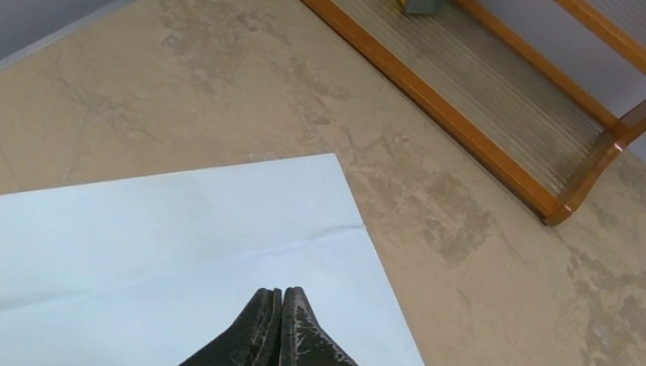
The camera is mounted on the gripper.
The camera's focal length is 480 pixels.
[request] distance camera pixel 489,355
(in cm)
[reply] 39.6
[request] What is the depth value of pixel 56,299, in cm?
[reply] 31.3
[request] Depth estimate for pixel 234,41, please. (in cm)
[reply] 47.0
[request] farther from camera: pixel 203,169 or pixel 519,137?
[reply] pixel 519,137
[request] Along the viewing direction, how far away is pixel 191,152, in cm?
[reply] 39.9
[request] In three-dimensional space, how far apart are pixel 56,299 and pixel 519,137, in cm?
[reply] 46.1
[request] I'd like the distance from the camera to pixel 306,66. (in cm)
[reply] 48.4
